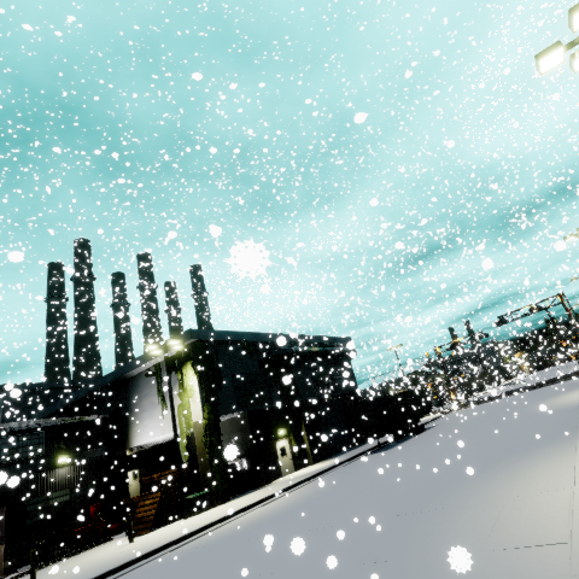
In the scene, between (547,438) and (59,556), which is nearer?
(547,438)

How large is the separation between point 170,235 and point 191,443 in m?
30.4

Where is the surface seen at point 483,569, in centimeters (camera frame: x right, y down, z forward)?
(307, 439, 609)

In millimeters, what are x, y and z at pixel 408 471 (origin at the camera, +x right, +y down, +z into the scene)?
(5260, 7872, 16911)

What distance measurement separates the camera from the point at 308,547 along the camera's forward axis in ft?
34.6

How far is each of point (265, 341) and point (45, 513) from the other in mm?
17244

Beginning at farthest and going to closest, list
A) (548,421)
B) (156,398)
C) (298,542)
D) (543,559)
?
(156,398) → (548,421) → (543,559) → (298,542)

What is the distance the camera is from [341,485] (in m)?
18.8

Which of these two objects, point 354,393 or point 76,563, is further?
point 354,393

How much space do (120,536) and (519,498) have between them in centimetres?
2540

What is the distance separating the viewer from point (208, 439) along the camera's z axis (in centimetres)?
2498

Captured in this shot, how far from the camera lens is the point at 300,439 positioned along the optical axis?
32.3m

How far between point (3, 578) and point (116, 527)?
18.6 feet

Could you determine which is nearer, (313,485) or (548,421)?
(548,421)

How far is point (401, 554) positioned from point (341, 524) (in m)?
4.20

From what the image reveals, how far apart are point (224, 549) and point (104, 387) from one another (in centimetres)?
2291

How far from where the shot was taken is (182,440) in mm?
26755

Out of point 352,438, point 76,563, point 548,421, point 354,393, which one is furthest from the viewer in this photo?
point 354,393

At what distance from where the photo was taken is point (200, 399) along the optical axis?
84.7ft

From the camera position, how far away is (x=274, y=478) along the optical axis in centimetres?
2853

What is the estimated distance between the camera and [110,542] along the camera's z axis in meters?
24.4

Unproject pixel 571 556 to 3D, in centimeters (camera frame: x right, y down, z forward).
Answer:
(404, 381, 542)

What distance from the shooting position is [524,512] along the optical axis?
7.85 metres
